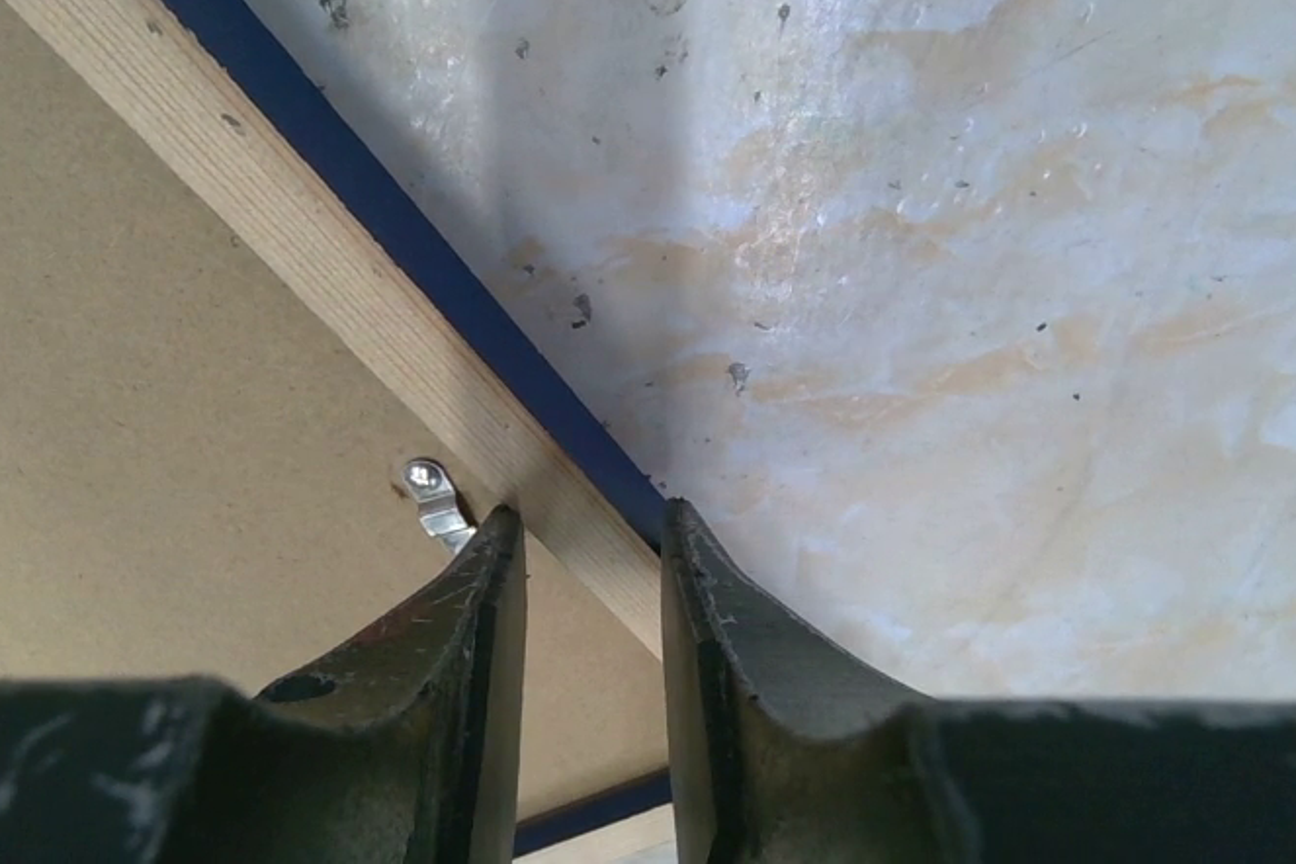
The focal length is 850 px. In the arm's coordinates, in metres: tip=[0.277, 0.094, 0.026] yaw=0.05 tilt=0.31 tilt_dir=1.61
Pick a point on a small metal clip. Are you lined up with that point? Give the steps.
Small metal clip: pixel (444, 520)
Where the gripper would land: (597, 517)
Offset right in the picture ≈ -0.027 m
Offset up in the picture ≈ -0.003 m
Picture right, in the arm's axes = (cos(yaw), sin(yaw)) = (cos(0.05), sin(0.05)) = (0.999, 0.050)
Picture up, in the arm's axes = (-sin(yaw), cos(yaw)) = (-0.050, 0.999)
Move = offset right × picture right + offset up × picture up = -0.027 × (0.999, 0.050) + (-0.003) × (-0.050, 0.999) = (-0.027, -0.004) m
Goal = tip + move = (0.277, 0.094) + (-0.027, -0.004) = (0.250, 0.090) m
Length of the move = √((-0.027)² + (-0.004)²) = 0.027 m
Lined up (within 0.02 m)? 0.027 ≥ 0.02, so no
